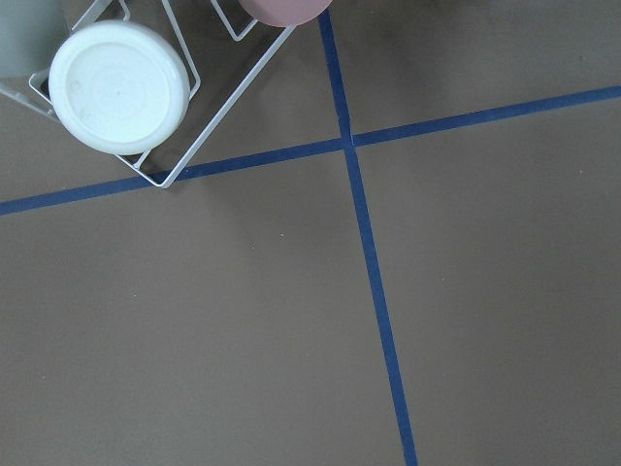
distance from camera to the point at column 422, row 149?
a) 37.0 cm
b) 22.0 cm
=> a
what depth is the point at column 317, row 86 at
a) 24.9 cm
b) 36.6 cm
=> b
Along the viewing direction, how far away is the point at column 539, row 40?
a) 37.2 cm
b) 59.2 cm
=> a
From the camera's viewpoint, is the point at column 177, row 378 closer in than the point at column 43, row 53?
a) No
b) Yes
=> a
